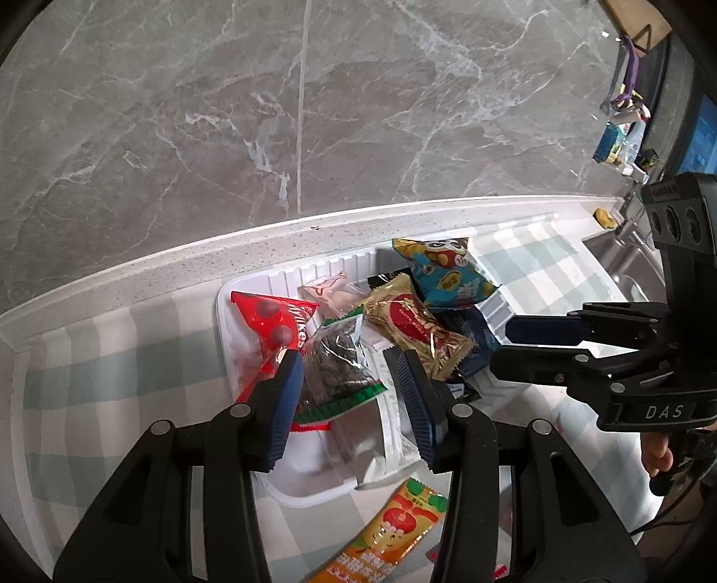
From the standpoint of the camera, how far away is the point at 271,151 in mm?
194

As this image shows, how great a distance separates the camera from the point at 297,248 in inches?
10.52

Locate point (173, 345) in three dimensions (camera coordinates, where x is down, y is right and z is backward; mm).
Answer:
(55, -168, -220)

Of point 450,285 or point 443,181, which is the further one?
point 443,181

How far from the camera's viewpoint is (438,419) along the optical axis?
74mm

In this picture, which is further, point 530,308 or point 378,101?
point 530,308

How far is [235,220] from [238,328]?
0.316ft

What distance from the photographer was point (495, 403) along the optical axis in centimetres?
19.2

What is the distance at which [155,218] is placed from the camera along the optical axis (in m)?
0.19

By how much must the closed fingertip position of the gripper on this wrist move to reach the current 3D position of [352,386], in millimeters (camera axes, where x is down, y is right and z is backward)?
(24, 1, -26)

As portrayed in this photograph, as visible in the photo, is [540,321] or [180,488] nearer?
[180,488]

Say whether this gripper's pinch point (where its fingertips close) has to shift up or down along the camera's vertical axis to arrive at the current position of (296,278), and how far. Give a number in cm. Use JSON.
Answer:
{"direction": "up", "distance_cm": 4.3}

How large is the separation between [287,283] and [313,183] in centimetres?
9.6

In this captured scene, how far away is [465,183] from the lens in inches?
12.12

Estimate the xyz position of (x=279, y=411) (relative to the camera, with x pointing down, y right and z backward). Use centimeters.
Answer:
(4.0, -2.3, -8.1)

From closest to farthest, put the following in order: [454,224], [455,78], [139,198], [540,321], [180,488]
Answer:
[180,488], [540,321], [139,198], [455,78], [454,224]

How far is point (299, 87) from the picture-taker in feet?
0.53

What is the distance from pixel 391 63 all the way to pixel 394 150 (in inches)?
3.42

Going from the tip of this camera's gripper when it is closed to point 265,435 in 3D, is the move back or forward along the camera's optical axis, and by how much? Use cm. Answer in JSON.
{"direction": "back", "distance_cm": 6.1}

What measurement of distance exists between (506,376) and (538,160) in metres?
0.38

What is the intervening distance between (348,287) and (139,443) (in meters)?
0.22

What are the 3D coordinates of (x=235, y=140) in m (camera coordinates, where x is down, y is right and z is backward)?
(-0.110, -0.086, -0.174)

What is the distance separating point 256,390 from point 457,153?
297mm

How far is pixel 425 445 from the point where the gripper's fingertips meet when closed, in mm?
63

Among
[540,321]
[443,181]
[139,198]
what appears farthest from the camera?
[443,181]

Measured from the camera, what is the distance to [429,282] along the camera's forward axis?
0.767 feet

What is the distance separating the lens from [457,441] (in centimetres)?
6.8
